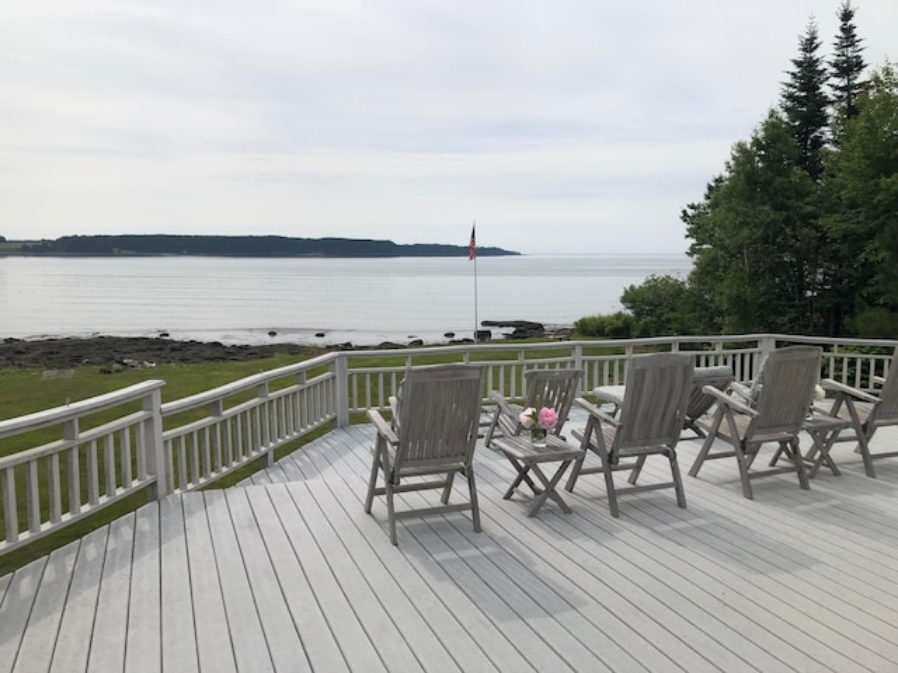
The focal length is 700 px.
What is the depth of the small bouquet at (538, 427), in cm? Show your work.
Opposite edges: (541, 407), (541, 447)
Real size: about 26.3 cm
Apparent size = 447 - 407 = 40 px
Depth = focal length * real size / apparent size = 700 * 26.3 / 40 = 460.2 cm
